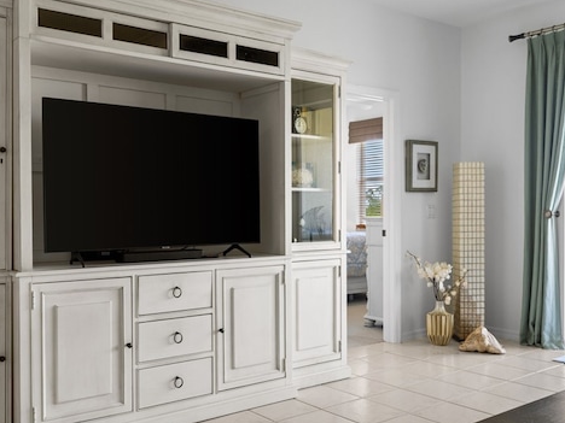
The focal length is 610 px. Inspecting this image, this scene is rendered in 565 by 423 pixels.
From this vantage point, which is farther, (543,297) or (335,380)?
(543,297)

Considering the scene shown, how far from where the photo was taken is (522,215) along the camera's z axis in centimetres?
543

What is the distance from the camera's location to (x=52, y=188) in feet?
9.56

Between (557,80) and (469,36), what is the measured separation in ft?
3.51

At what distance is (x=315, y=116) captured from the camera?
414 centimetres

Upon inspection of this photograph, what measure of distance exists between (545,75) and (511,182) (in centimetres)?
95

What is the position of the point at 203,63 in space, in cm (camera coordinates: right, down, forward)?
(-44, -82, 335)

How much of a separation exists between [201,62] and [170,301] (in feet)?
4.34

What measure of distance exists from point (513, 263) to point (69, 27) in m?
4.26

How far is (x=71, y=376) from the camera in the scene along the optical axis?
9.25ft

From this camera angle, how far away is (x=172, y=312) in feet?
10.4

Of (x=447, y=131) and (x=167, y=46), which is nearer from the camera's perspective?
(x=167, y=46)

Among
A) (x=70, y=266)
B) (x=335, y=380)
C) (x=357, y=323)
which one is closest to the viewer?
(x=70, y=266)

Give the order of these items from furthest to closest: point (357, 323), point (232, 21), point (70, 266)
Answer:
1. point (357, 323)
2. point (232, 21)
3. point (70, 266)

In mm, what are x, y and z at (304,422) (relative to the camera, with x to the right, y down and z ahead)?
(119, 1138, 3252)

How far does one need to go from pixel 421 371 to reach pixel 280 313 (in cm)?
129

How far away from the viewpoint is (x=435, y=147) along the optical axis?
562 centimetres

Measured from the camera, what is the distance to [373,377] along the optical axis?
13.7 feet

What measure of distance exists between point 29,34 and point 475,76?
426cm

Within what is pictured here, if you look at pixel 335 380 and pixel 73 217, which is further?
pixel 335 380

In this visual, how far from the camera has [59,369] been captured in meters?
2.78

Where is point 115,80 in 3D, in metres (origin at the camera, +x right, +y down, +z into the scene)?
(-0.97, -0.76, 3.48)

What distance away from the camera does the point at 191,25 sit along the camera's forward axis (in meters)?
3.30
